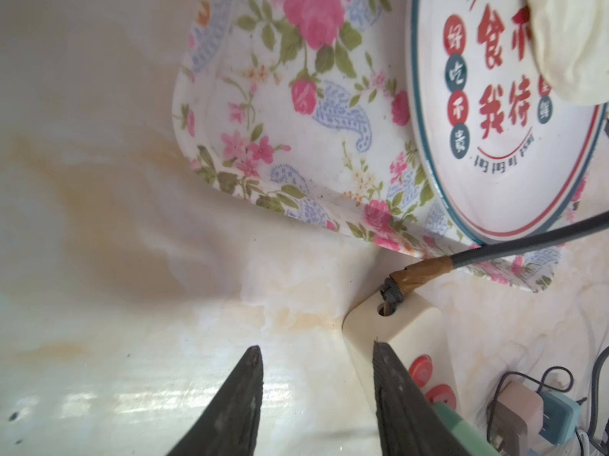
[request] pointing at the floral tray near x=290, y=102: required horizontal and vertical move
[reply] left 10 millimetres, up 81 millimetres
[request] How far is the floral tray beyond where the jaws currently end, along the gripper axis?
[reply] 53 millimetres
